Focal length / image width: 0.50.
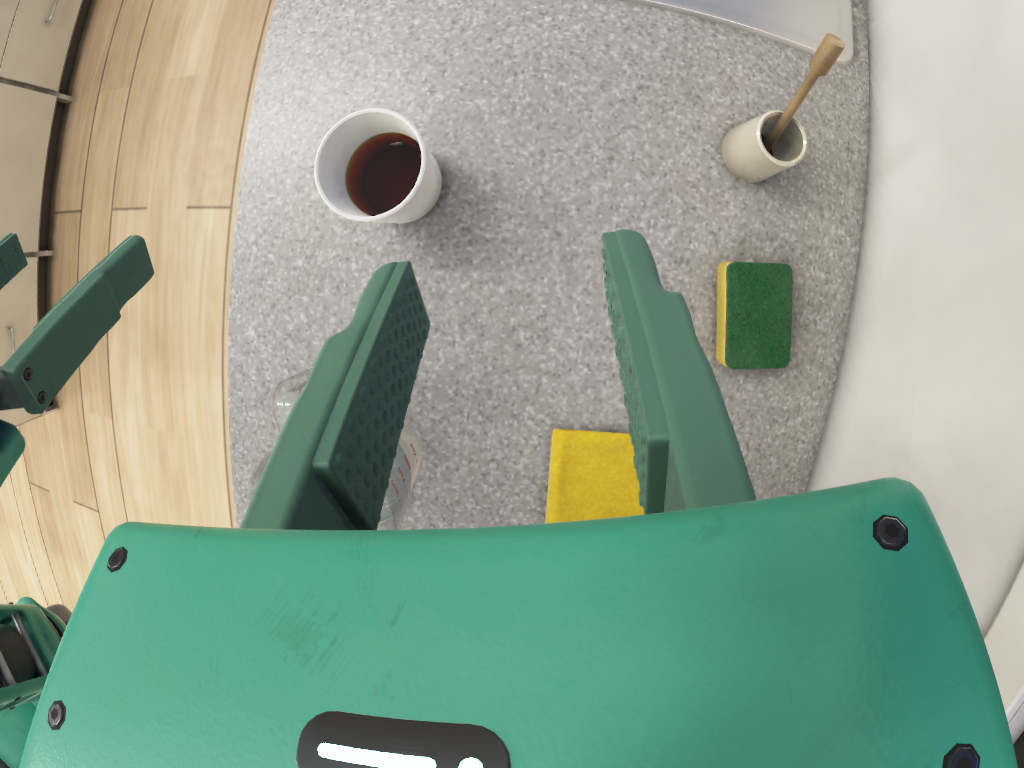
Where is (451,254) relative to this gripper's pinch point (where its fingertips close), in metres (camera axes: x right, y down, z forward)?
(-0.053, -0.080, 0.297)

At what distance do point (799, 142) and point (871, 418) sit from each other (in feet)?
0.825

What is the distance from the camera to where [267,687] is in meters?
0.039

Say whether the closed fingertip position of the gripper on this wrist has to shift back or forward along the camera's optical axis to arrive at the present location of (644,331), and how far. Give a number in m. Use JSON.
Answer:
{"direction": "back", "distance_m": 0.052}

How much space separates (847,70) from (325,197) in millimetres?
516

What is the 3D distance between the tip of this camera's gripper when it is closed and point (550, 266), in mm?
306

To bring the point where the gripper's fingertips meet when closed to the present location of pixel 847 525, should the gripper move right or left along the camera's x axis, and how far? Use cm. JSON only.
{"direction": "right", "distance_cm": 3.3}

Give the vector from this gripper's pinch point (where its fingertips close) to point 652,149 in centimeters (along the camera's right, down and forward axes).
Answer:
(12.5, -17.4, 26.8)

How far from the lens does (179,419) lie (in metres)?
1.469

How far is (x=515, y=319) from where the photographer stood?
1.479 ft

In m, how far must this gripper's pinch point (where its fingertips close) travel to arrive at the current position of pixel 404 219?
0.287

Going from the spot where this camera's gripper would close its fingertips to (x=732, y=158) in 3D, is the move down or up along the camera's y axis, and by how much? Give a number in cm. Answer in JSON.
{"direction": "up", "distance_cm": 16.5}

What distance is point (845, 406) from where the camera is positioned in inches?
16.95

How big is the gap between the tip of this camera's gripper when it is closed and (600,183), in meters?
0.321

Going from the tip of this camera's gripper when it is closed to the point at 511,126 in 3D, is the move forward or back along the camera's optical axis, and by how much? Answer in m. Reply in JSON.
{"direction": "forward", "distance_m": 0.269}

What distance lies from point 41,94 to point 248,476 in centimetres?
184.0

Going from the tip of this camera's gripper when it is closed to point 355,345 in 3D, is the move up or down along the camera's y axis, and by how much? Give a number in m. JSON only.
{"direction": "down", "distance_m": 0.026}

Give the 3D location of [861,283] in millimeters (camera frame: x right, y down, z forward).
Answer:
(345, -99, 417)

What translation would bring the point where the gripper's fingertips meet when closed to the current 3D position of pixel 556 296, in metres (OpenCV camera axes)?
(0.039, -0.043, 0.303)

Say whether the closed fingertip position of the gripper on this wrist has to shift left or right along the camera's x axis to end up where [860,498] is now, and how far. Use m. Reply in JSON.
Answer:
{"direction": "right", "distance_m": 0.036}
